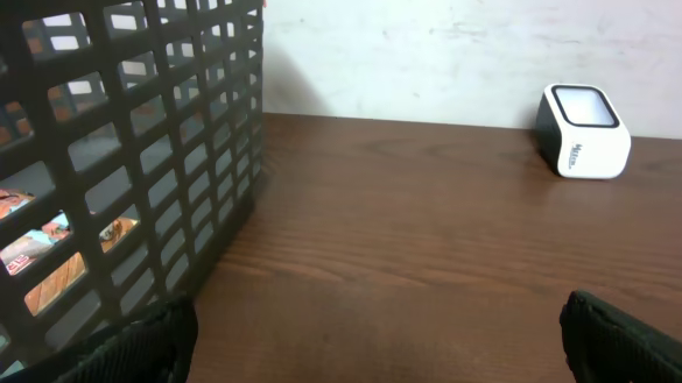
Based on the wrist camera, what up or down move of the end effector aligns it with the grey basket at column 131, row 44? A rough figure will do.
5 centimeters up
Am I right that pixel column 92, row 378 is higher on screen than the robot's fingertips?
No
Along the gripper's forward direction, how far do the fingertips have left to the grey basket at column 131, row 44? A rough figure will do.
10 centimeters
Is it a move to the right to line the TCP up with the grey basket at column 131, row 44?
No
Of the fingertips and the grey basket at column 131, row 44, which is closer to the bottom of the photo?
The fingertips
